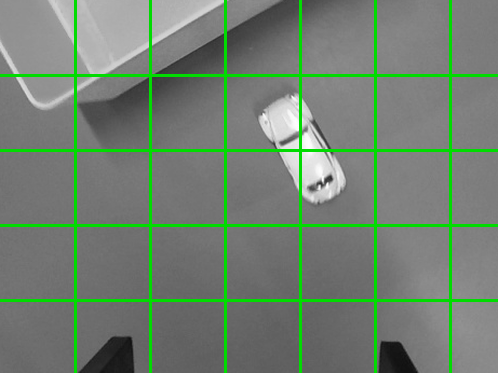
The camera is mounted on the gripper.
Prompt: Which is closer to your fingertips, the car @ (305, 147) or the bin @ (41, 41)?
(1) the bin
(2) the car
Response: (2) the car

